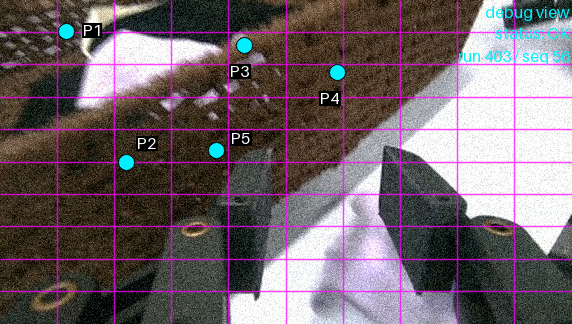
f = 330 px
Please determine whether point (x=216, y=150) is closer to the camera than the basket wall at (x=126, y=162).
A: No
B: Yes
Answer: A
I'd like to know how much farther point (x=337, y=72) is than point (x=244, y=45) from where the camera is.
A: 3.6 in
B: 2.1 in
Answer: B
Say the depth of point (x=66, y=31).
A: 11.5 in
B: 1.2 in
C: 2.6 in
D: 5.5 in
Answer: A
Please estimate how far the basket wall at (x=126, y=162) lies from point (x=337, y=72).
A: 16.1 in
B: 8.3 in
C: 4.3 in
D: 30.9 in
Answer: C
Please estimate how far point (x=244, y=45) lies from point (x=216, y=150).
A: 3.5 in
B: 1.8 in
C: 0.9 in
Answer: B
